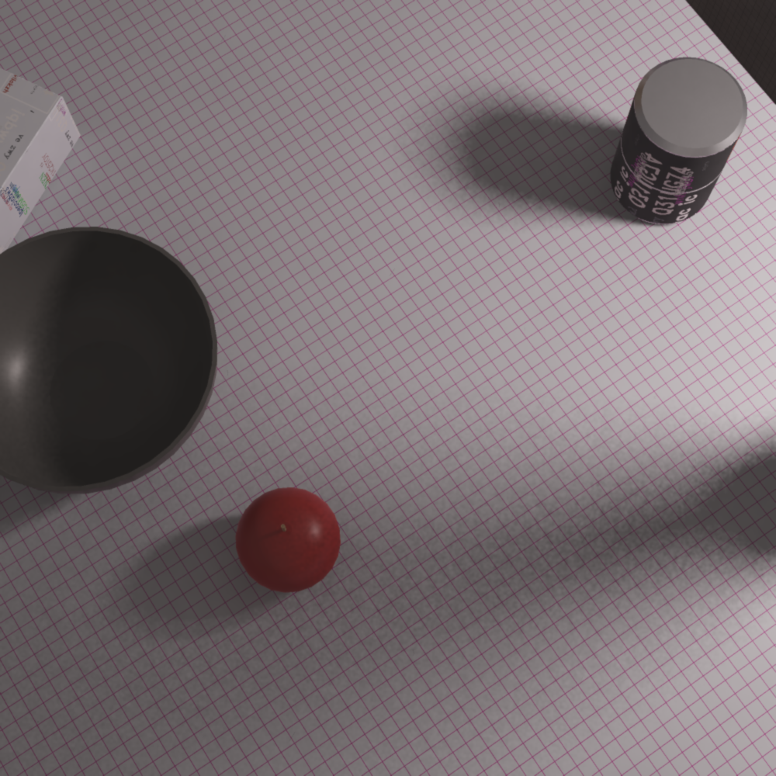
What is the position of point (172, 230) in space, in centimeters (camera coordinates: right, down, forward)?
(-15.6, -11.4, 94.7)

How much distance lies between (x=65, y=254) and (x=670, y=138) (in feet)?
1.341

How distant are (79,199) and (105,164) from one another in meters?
0.033

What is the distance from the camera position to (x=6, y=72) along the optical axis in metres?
0.924

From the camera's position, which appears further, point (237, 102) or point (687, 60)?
point (237, 102)

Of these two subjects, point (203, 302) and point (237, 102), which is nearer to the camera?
point (203, 302)

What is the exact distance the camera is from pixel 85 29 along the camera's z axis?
1.000 metres

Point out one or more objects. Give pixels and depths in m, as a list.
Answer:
- bowl (98, 359): 0.913 m

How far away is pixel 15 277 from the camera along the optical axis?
0.879 m

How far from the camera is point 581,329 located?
922 mm

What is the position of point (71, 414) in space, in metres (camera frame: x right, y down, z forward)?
(-0.218, 0.018, 0.901)

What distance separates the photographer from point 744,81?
982mm

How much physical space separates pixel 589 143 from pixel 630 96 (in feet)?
0.166

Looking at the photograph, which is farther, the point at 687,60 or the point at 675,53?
the point at 675,53

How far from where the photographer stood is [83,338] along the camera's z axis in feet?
3.006

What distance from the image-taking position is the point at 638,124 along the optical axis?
33.61 inches

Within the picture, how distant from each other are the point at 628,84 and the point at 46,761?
2.068 feet

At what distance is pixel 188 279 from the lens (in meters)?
0.855
